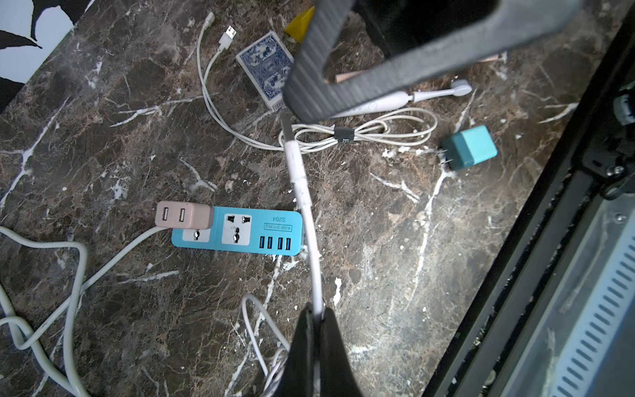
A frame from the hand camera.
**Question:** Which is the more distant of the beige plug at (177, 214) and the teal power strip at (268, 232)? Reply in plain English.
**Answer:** Ranking the beige plug at (177, 214) and the teal power strip at (268, 232) by depth, the farther comes out as the teal power strip.

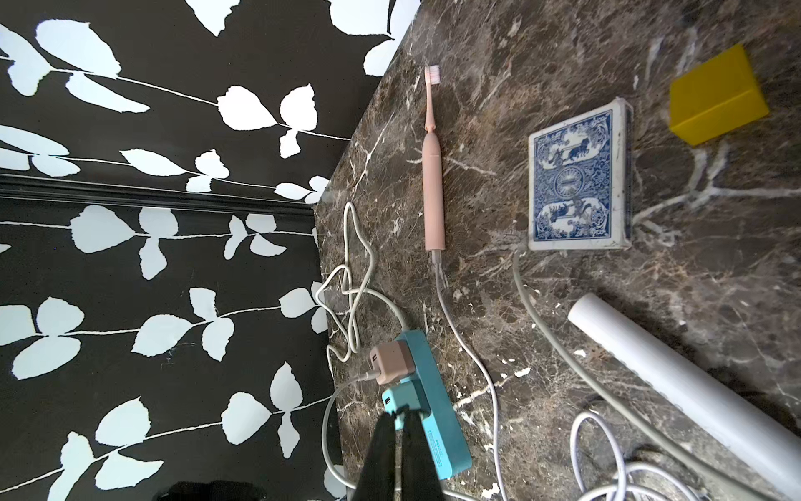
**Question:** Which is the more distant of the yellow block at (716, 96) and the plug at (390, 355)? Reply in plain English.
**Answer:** Ranking the yellow block at (716, 96) and the plug at (390, 355) by depth, the farther comes out as the plug.

